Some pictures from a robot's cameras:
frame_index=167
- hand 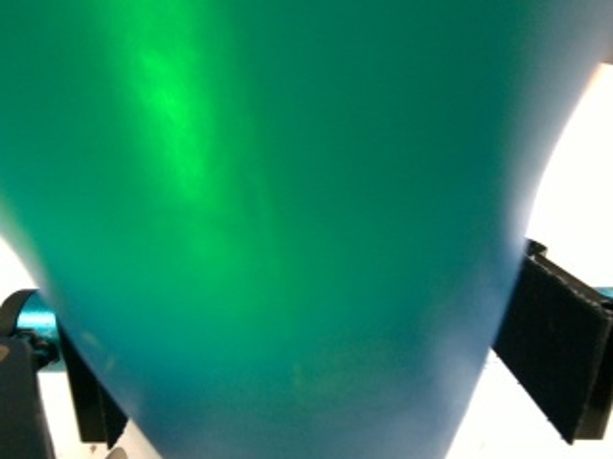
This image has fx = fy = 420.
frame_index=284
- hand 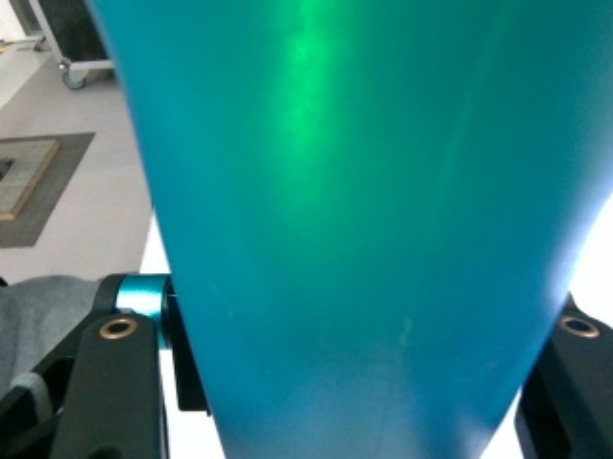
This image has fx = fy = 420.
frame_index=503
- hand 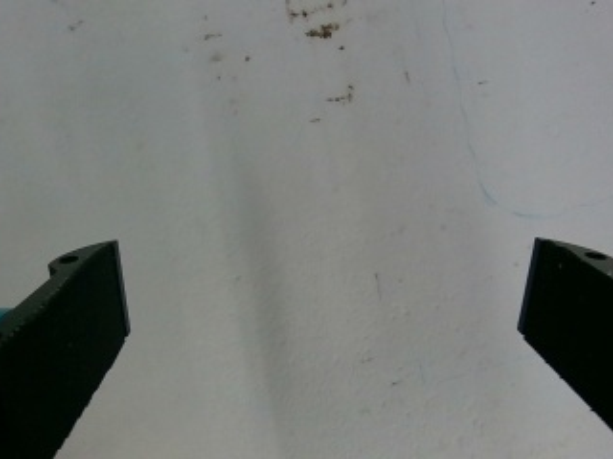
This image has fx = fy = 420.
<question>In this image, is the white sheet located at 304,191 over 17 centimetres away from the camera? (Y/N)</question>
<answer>Y</answer>
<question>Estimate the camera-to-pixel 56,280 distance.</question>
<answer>7.3 centimetres</answer>
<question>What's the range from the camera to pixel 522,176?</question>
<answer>22.7 centimetres</answer>
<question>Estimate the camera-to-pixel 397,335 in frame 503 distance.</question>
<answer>22.3 centimetres</answer>
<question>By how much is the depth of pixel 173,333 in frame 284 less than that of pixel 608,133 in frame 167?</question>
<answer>15.9 centimetres</answer>
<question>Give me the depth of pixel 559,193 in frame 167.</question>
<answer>21.5 centimetres</answer>
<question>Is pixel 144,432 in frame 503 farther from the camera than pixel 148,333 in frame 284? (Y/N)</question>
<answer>Y</answer>
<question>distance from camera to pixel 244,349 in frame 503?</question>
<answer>21.2 centimetres</answer>
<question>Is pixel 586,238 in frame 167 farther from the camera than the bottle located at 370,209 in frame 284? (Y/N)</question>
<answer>Y</answer>
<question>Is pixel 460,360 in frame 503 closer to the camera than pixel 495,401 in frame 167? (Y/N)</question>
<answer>N</answer>
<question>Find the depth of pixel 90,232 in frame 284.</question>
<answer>123.2 centimetres</answer>
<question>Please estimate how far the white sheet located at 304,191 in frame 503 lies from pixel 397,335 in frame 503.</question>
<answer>9.0 centimetres</answer>
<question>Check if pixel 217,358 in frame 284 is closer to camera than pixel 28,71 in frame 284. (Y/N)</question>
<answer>Y</answer>
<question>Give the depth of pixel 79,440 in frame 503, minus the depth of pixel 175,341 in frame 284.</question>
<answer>11.8 centimetres</answer>
